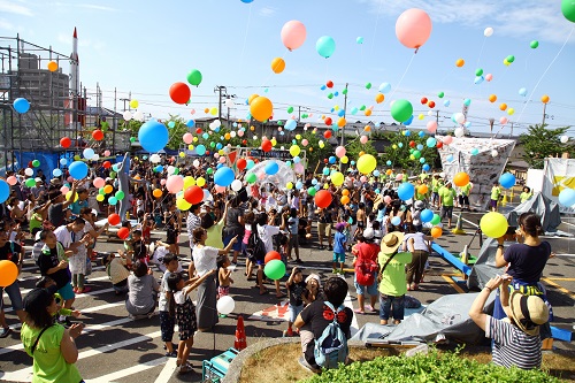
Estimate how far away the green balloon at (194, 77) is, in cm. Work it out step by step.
Opposite edges: (194, 69), (194, 86)
Real size: about 33.9 cm
Size in pixels = 86 - 69 = 17 px
Focal length: about 410 px
Distance from the camera = focal length * real size / size in pixels = 410 * 33.9 / 17 = 817.6 cm
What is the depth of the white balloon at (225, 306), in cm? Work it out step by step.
Opposite edges: (226, 295), (226, 315)
Real size: about 23.8 cm
Size in pixels = 315 - 295 = 20 px
Distance from the camera = focal length * real size / size in pixels = 410 * 23.8 / 20 = 487.9 cm
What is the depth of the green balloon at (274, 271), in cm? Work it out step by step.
Opposite edges: (263, 270), (286, 270)
Real size: about 29.4 cm
Size in pixels = 286 - 263 = 23 px
Distance from the camera = focal length * real size / size in pixels = 410 * 29.4 / 23 = 524.1 cm
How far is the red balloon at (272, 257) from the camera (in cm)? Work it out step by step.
Opposite edges: (264, 259), (280, 255)
Real size: about 25.5 cm
Size in pixels = sqrt((280 - 264)^2 + (259 - 255)^2) = 16 px
Distance from the camera = focal length * real size / size in pixels = 410 * 25.5 / 16 = 653.4 cm
